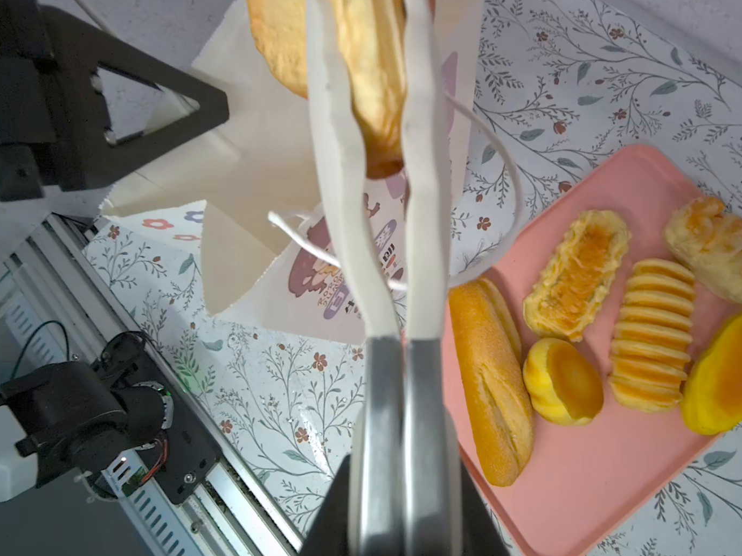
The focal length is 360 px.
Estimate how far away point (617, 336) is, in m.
0.379
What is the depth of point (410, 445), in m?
0.065
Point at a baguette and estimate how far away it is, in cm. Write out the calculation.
Location: (488, 344)
Opposite edges: (464, 387), (521, 376)
Size in pixels = √((521 − 464)² + (387 − 376)²) = 58 px
Physical size ≈ 5.6 cm
Distance = focal length × physical size / size in pixels = 360 × 5.6 / 58 = 34.8 cm
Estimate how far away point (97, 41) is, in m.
0.157
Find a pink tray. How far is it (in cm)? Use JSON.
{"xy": [603, 465], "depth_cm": 36.8}
